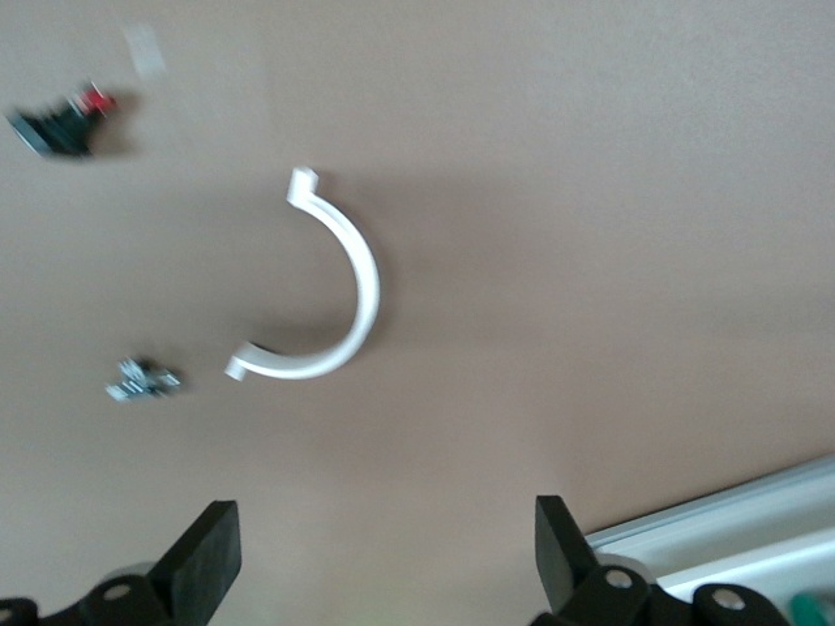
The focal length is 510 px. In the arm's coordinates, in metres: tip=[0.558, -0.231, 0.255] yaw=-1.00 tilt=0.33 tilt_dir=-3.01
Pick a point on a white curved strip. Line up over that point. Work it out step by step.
White curved strip: pixel (256, 359)
Where the gripper would land: (454, 273)
Offset right in the picture ≈ -0.173 m
Offset up in the picture ≈ -0.079 m
Picture right, in the arm's axes = (cos(yaw), sin(yaw)) = (cos(-1.00), sin(-1.00)) = (0.540, -0.841)
Picture up, in the arm's axes = (-sin(yaw), cos(yaw)) = (0.841, 0.540)
Move = offset right × picture right + offset up × picture up = -0.173 × (0.540, -0.841) + (-0.079) × (0.841, 0.540) = (-0.160, 0.103) m
Goal = tip + move = (0.558, -0.231) + (-0.160, 0.103) = (0.398, -0.128) m
Distance to move = √((-0.160)² + 0.103²) = 0.190 m
Lined up already (within 0.02 m)? 0.190 ≥ 0.02, so no
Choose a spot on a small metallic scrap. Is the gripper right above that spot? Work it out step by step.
Small metallic scrap: pixel (144, 378)
Where the gripper would land: (454, 273)
Offset right in the picture ≈ -0.286 m
Offset up in the picture ≈ -0.104 m
Picture right, in the arm's axes = (cos(yaw), sin(yaw)) = (cos(-1.00), sin(-1.00)) = (0.540, -0.841)
Picture up, in the arm's axes = (-sin(yaw), cos(yaw)) = (0.841, 0.540)
Move = offset right × picture right + offset up × picture up = -0.286 × (0.540, -0.841) + (-0.104) × (0.841, 0.540) = (-0.242, 0.184) m
Goal = tip + move = (0.558, -0.231) + (-0.242, 0.184) = (0.316, -0.047) m
Distance to move = √((-0.242)² + 0.184²) = 0.304 m
Lined up (within 0.02 m)? 0.304 ≥ 0.02, so no
